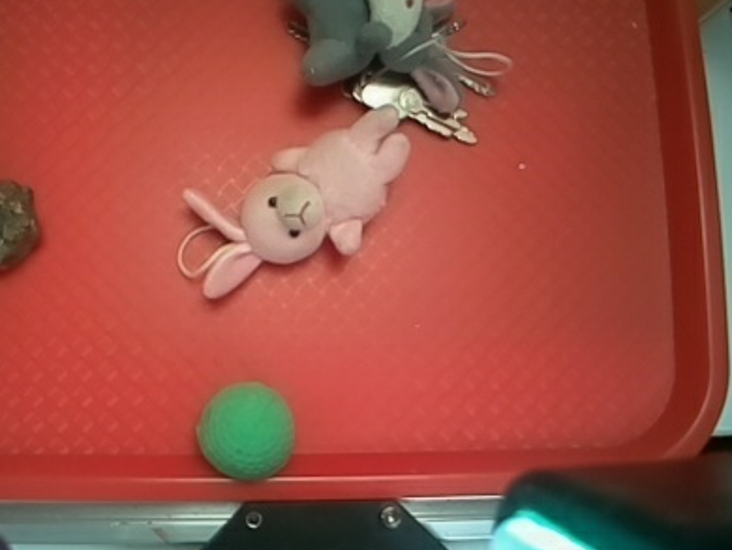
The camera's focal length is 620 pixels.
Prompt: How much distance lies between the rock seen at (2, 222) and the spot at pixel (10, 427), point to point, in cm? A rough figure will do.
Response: 9 centimeters

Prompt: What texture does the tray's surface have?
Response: It has a raised, crosshatched pattern.

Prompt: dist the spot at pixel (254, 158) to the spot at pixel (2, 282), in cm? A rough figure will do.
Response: 13 centimeters

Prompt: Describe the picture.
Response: A red tray holds a pink plush bunny, a green ball, a gray plush toy by some metal keys, and a brown rock-like object at the left edge.

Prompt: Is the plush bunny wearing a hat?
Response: No, the bunny isn't wearing a hat.

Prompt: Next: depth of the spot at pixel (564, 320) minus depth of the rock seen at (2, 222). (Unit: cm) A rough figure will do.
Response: 5 centimeters

